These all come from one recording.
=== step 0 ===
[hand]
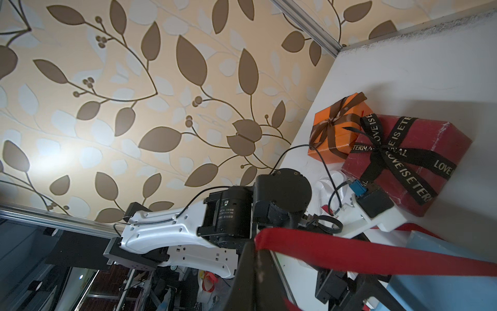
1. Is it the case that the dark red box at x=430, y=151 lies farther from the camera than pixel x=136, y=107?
No.
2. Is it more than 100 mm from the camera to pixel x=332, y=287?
Yes.
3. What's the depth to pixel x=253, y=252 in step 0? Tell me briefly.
Estimated at 83 mm.
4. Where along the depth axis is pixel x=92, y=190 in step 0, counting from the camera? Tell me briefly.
Its depth is about 696 mm.
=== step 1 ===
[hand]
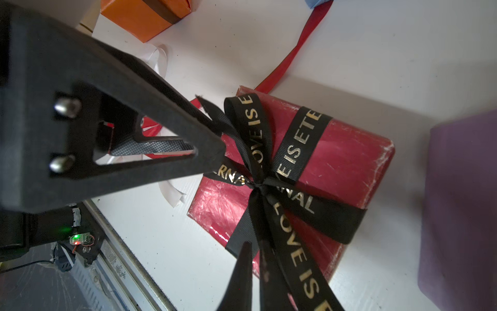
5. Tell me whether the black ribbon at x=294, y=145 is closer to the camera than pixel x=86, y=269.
Yes.
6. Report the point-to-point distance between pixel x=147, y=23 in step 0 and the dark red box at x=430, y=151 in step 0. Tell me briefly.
Somewhere around 798 mm.
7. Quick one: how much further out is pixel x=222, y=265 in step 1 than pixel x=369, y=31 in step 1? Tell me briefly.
36 mm behind.
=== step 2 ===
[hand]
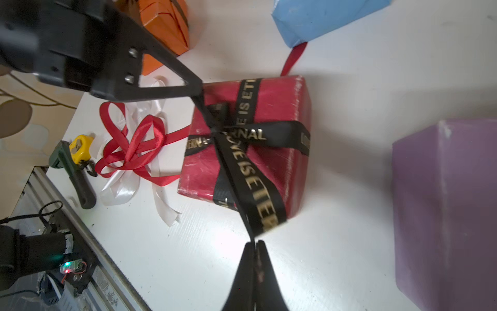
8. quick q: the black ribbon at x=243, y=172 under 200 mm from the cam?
Yes.
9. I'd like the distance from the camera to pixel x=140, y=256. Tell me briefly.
300 mm from the camera.
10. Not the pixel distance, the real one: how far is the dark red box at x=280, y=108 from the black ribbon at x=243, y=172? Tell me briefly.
Roughly 80 mm in a straight line.
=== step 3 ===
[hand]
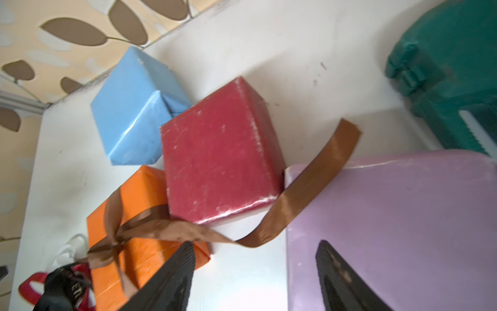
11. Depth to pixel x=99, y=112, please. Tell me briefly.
Estimated at 294 mm.
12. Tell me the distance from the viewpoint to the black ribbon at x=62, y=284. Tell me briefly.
It's 338 mm away.
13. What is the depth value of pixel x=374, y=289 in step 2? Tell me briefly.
Roughly 178 mm from the viewpoint.
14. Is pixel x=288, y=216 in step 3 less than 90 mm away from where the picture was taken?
No.
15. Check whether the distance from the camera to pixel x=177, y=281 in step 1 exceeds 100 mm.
Yes.
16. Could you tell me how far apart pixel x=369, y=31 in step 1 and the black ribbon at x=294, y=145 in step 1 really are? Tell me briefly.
170 mm or so.
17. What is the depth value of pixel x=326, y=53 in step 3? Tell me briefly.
Pixel x=326, y=53 in step 3 sits about 238 mm away.
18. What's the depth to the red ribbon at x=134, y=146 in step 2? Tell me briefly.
The depth is 348 mm.
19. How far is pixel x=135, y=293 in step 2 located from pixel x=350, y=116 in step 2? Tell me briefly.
Somewhere around 418 mm.
